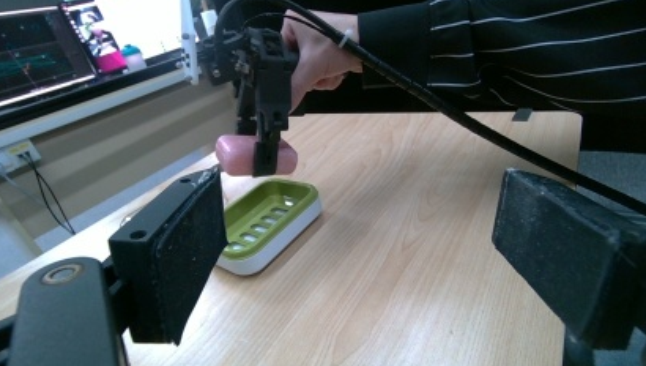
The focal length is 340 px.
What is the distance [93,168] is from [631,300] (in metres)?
1.984

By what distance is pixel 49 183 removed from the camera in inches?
60.30

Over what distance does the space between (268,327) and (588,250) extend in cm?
26.1

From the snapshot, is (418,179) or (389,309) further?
(418,179)

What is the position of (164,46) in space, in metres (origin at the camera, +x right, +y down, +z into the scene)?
(-0.942, -0.812, 2.013)

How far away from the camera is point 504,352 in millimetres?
224

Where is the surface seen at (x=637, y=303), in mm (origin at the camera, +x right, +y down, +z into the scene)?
(58, 22, 63)

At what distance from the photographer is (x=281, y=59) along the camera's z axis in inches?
11.40

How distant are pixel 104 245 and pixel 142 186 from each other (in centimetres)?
152.9

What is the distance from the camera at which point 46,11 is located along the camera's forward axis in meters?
1.643

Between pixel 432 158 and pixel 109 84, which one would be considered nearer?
pixel 432 158

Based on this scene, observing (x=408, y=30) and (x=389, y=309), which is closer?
(x=389, y=309)

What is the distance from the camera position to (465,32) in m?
0.299

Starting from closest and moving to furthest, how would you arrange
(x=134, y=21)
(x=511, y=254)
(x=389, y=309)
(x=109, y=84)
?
(x=511, y=254) → (x=389, y=309) → (x=109, y=84) → (x=134, y=21)

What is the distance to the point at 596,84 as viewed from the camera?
277mm

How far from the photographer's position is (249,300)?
315 mm

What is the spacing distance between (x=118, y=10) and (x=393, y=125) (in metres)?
1.907

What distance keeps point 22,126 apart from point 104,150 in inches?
12.93

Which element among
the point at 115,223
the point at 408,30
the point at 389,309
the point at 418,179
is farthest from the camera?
the point at 115,223

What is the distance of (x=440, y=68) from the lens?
12.43 inches

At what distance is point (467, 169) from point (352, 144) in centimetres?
20.3

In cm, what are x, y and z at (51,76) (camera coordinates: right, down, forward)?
(-136.0, -53.3, 168.9)

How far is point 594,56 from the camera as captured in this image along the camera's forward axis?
0.888 ft
